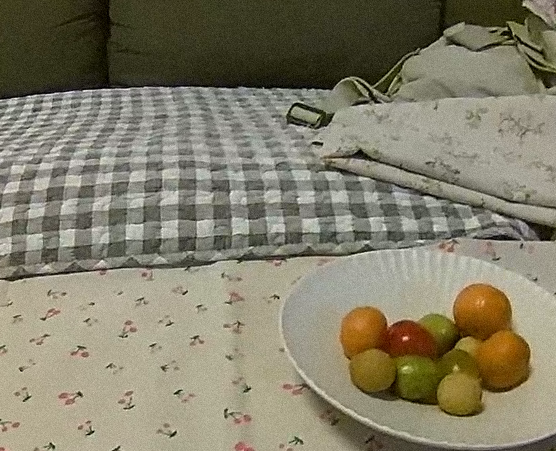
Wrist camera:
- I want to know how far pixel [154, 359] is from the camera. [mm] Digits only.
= 401
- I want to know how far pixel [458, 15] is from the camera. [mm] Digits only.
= 989
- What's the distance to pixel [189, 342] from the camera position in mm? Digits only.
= 419
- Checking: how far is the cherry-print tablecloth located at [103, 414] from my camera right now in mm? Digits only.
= 351
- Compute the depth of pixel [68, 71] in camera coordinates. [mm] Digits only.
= 971
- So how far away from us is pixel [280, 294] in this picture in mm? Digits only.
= 478
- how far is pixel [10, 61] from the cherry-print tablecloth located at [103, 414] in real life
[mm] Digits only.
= 810
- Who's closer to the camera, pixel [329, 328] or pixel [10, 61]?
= pixel [329, 328]
